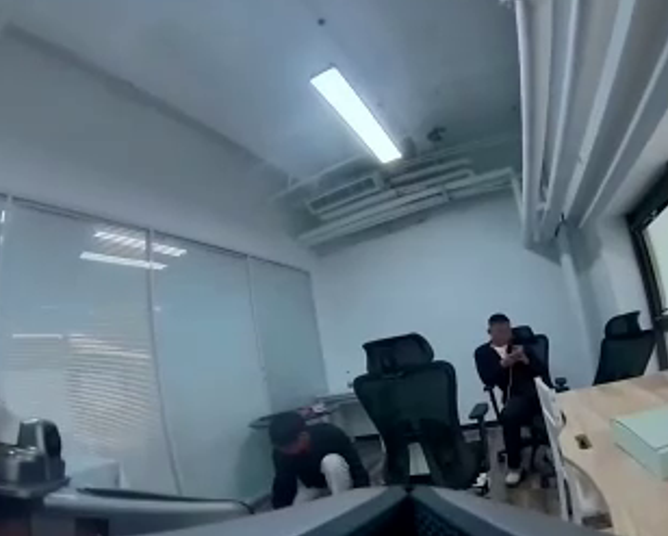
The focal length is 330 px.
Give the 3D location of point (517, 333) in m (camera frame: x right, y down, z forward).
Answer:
(1.546, 0.528, 2.430)

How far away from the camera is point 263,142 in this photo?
345.8cm

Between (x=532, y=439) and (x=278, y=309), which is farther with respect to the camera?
(x=278, y=309)

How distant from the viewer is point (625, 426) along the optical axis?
1.498ft

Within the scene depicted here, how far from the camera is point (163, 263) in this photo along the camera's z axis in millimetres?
2718

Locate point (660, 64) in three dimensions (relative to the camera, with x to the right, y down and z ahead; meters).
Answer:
(1.138, -0.850, 0.763)

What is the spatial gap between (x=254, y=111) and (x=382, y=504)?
342.7 cm

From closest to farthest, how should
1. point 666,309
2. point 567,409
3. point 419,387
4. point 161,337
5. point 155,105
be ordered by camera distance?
point 567,409 → point 419,387 → point 666,309 → point 161,337 → point 155,105

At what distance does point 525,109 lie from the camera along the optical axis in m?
1.25

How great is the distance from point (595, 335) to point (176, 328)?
12.300ft

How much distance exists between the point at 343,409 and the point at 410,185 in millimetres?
2737

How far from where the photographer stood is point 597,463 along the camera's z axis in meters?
0.46

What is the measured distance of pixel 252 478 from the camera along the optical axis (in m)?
2.71

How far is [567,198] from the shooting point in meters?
2.11

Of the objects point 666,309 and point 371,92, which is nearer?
point 666,309

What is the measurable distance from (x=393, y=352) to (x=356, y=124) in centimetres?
181.1

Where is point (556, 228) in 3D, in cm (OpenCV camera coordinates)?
(216.8, -46.4, 277.3)

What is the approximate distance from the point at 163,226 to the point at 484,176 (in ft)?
10.21

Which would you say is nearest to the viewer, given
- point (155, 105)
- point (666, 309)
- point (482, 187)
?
point (666, 309)

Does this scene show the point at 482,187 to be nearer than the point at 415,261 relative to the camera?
Yes

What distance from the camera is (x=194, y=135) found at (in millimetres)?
3288

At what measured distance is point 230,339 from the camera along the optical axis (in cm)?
309.6

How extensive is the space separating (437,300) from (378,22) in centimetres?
274.7
